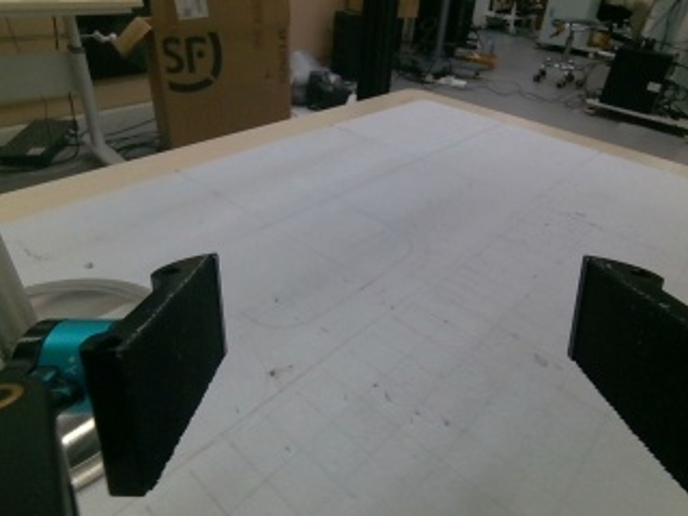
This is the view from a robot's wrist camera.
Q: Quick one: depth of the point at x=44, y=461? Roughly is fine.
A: The point at x=44, y=461 sits about 0.05 m away.
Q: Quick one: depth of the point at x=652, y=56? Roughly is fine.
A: The point at x=652, y=56 sits about 2.69 m away.
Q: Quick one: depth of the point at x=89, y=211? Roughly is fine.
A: The point at x=89, y=211 sits about 0.37 m away.
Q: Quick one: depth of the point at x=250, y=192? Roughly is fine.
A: The point at x=250, y=192 sits about 0.41 m away.
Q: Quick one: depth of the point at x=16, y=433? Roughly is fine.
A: The point at x=16, y=433 sits about 0.05 m away.
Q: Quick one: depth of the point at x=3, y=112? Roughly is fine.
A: The point at x=3, y=112 sits about 2.08 m away.
